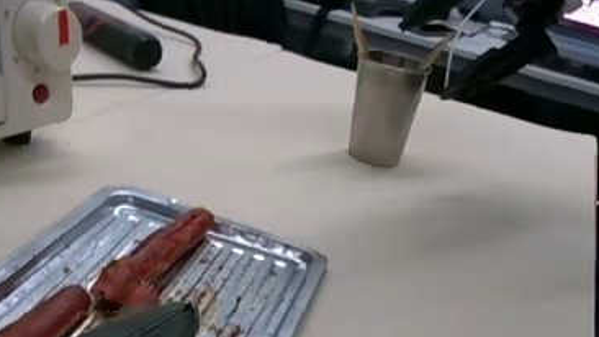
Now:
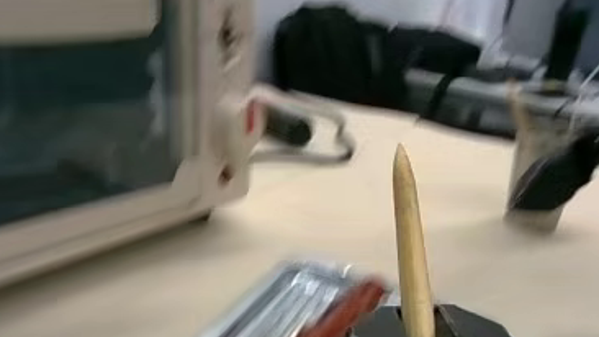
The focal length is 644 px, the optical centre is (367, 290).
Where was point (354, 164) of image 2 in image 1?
[208, 90]
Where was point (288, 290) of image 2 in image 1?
[109, 220]
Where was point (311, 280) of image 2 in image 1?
[136, 210]
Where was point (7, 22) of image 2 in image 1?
out of view
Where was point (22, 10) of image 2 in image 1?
out of view
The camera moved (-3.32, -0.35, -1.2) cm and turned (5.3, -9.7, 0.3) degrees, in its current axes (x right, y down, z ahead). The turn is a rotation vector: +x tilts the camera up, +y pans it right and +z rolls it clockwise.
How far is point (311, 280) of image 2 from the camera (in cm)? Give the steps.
Match in image 1: (136, 210)
Lens distortion: small
With the camera's turn undone = (136, 210) rotated by (-5.3, 9.7, -0.3) degrees = (254, 273)
Parallax in x = 254 − 311 = -57 px
Pixels from centre = 254 − 367 = -113 px
Depth = (focal length × move right − pixels from centre × move ahead) ÷ parallax = (644 × (-3.32) − (-113) × (-1.2)) ÷ (-57) = (-2138.08 − 135.6) ÷ (-57) = -2273.68 ÷ (-57) = 39.9 cm
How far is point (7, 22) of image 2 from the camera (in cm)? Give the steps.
Match in image 1: out of view, so can't triangulate
Estimated depth ≈ 23.9 cm
